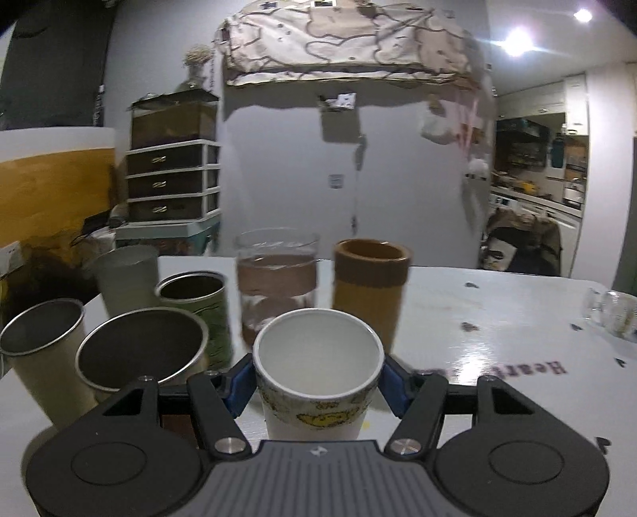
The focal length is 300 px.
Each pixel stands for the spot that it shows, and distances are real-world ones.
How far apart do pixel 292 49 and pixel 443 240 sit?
99.8cm

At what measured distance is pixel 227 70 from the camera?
0.901 metres

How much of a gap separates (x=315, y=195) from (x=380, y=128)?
15.02 inches

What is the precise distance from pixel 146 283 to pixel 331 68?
3.471 ft

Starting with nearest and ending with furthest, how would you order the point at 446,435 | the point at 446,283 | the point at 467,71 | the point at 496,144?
the point at 446,435 → the point at 446,283 → the point at 467,71 → the point at 496,144

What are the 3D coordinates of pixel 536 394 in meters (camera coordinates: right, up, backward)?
(0.239, -0.114, -0.245)

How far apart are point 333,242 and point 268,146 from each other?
0.474m

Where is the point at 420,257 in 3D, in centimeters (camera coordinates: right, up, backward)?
(43.4, 14.0, -121.4)

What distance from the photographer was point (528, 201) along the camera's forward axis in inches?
80.19

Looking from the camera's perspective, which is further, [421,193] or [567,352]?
[421,193]

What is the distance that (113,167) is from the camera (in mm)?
1061

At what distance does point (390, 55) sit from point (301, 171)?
60.8cm

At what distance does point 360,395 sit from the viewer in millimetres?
120

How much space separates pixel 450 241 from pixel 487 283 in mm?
717

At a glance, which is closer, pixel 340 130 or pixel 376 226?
pixel 340 130

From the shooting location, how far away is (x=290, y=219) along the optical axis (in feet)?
3.891

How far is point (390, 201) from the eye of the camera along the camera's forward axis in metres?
1.133

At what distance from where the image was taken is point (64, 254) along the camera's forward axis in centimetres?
77.3

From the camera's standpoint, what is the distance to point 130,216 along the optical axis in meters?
0.948

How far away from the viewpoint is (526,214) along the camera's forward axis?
1095 millimetres

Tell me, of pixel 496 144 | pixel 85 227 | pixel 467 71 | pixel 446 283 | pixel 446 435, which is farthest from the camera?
pixel 496 144

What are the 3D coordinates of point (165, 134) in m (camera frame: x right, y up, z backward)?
(-0.548, 0.564, -0.860)

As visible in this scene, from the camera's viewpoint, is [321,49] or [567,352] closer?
[567,352]
